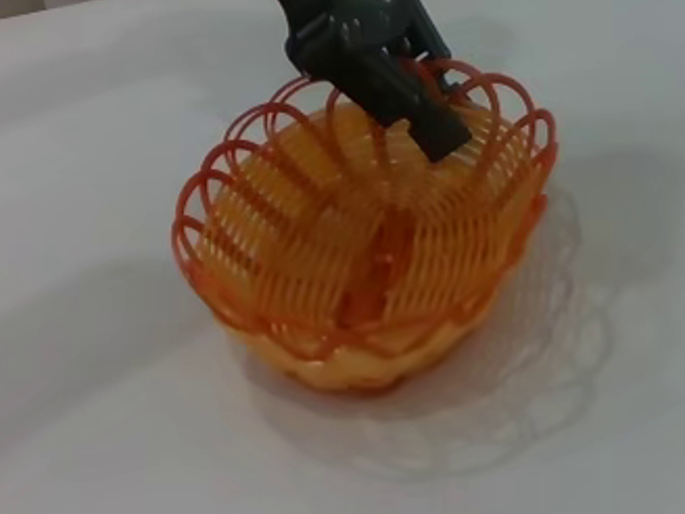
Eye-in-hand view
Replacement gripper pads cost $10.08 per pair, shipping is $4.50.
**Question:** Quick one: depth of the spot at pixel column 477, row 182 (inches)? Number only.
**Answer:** 17.8

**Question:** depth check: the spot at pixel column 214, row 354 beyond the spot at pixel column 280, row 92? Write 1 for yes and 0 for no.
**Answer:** 0

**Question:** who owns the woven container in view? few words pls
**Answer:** Can't tell from the photo.

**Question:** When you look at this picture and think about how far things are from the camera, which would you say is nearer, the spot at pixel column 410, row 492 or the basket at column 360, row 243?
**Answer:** spot at pixel column 410, row 492

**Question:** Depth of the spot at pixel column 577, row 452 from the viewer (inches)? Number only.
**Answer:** 14.7

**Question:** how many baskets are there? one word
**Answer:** One

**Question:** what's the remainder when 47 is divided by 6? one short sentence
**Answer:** The remainder is 5.

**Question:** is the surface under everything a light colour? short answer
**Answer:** Yes, it's whitish.

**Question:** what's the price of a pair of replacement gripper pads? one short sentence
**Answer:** A pair of replacement gripper pads costs $10.08.

